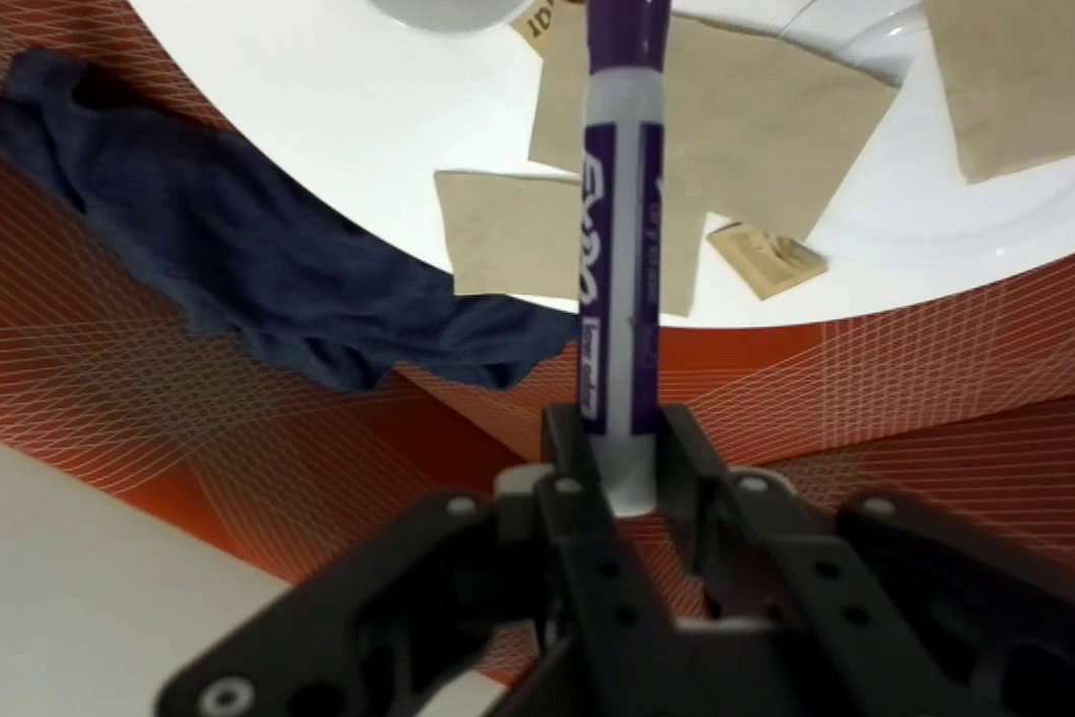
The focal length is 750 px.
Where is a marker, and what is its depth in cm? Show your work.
Pixel: (638, 151)
Endpoints: (581, 256), (659, 258)
Span in pixels = √((659 - 581)² + (258 - 256)²) = 78 px
True span ≈ 1.7 cm
Distance = focal length · true span / span in pixels = 750 · 1.7 / 78 = 16.3 cm
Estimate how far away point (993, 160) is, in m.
0.365
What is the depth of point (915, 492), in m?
0.954
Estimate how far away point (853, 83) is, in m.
0.357
